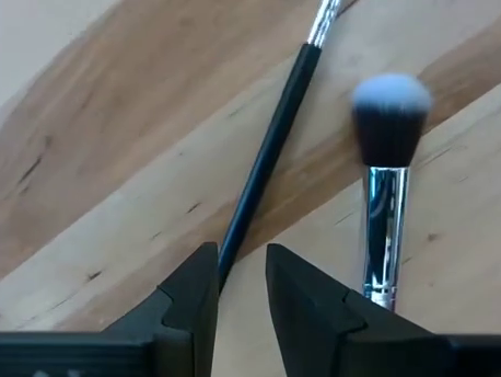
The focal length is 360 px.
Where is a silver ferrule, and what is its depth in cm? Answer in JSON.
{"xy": [385, 180], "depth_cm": 10.8}
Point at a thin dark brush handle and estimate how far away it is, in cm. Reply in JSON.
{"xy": [307, 56], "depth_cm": 10.2}
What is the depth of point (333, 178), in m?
0.112
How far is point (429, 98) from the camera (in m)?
0.105
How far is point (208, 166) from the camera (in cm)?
11.4
